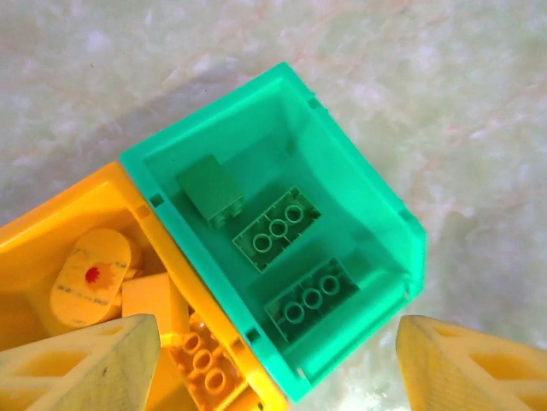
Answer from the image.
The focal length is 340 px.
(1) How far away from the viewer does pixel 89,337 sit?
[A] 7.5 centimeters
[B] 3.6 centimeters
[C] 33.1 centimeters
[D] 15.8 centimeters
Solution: A
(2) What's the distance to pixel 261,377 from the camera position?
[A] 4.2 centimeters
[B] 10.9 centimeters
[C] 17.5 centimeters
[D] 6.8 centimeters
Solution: C
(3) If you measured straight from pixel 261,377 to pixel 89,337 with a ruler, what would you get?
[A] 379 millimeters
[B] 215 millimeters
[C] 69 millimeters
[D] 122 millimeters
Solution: D
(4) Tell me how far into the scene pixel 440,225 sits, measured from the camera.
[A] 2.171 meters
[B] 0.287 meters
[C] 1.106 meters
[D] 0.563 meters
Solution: B
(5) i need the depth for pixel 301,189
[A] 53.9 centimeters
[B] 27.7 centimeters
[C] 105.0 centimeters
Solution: B
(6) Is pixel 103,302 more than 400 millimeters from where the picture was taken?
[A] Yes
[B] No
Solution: B
